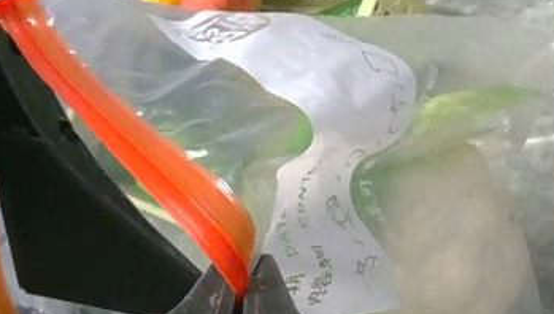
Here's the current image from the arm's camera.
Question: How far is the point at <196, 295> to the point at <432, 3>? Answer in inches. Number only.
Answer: 17

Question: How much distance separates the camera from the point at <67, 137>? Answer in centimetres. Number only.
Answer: 21

